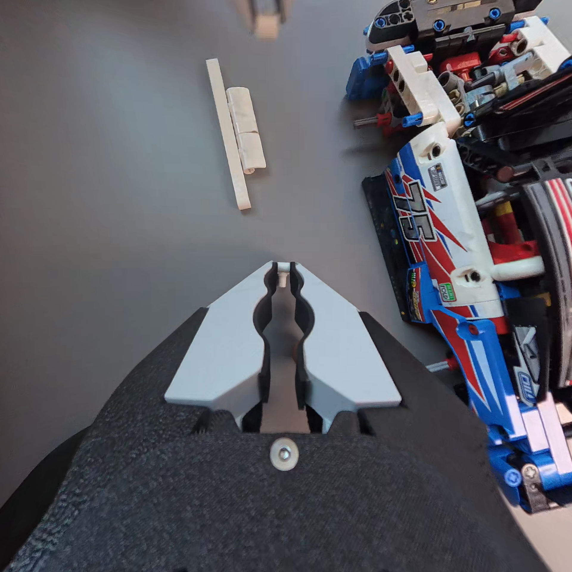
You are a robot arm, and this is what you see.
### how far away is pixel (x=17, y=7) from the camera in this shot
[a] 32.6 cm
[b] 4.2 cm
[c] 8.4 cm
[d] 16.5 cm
d

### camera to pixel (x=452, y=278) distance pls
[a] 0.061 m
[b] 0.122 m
b

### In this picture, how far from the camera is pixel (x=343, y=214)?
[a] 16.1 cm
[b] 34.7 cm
a

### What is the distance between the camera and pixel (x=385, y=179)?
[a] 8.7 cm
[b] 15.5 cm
b

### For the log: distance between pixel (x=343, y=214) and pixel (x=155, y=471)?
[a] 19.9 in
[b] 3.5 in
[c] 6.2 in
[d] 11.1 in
c

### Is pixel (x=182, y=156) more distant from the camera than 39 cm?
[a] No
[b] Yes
a

